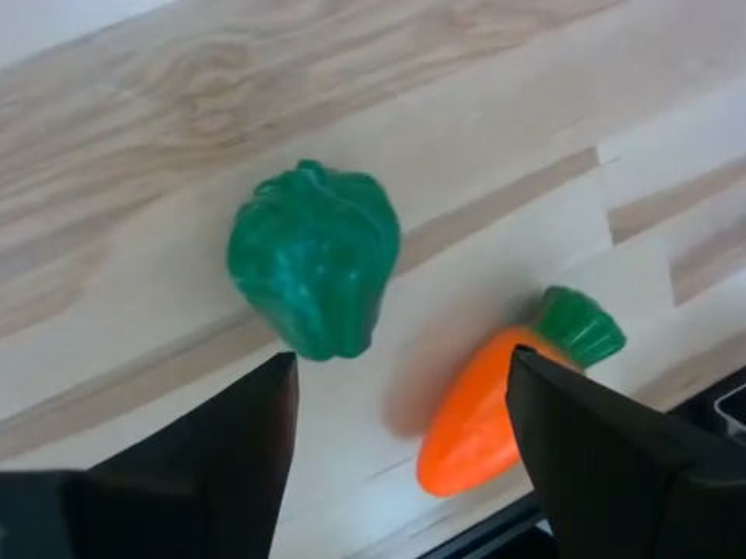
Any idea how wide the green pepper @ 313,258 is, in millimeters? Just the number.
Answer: 45
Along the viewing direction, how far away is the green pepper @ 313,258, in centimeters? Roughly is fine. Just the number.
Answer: 13
